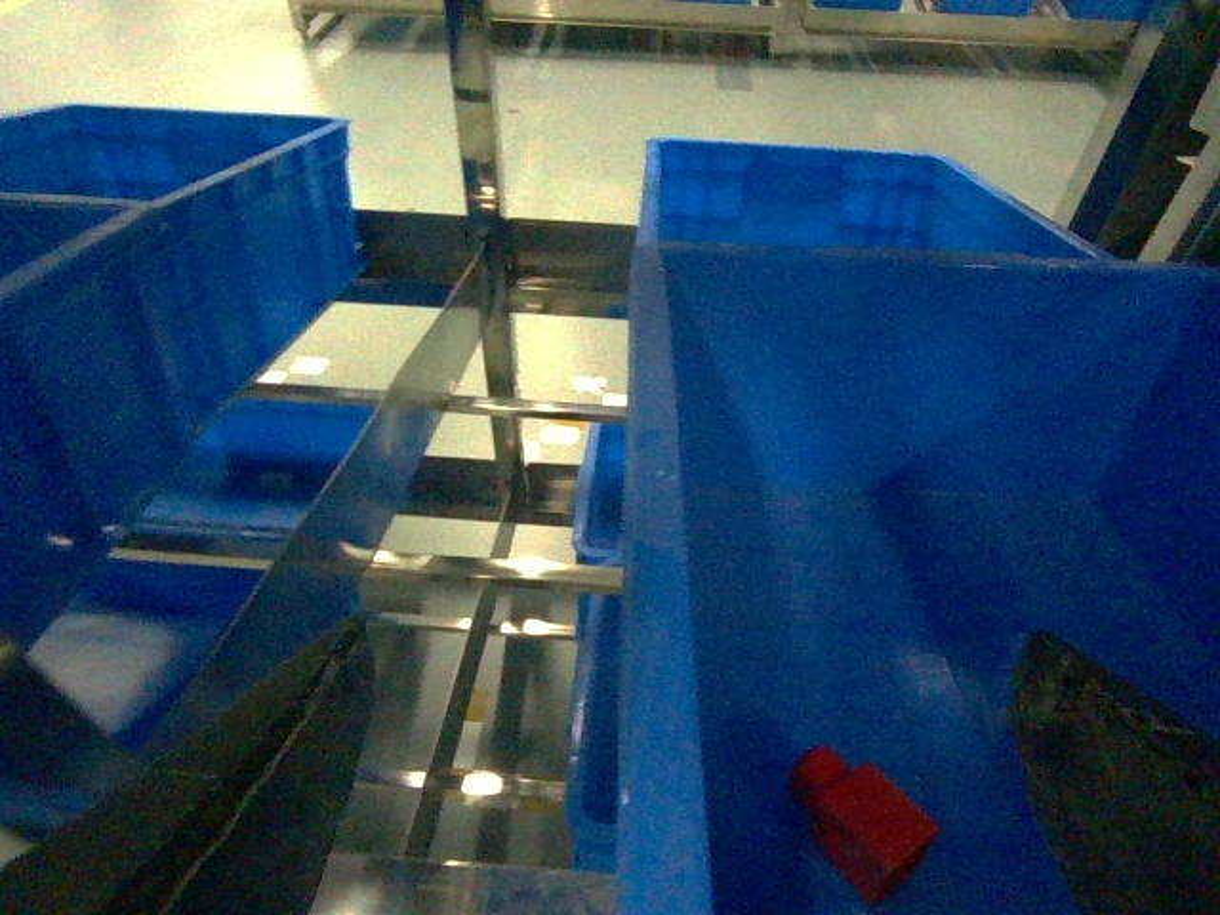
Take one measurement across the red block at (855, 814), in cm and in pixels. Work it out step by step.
Actual span ≈ 4.2 cm
Endpoints: (820, 850), (890, 780)
Apparent span = sqrt((890 - 820)^2 + (850 - 780)^2) = 99 px
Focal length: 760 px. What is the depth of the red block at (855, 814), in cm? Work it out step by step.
Distance = focal length * actual span / apparent span = 760 * 4.2 / 99 = 32.2 cm
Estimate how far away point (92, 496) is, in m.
0.440
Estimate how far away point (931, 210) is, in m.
0.811
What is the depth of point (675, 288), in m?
0.448
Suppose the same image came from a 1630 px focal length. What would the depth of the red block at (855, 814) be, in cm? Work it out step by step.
Distance = focal length * actual span / apparent span = 1630 * 4.2 / 99 = 69.2 cm
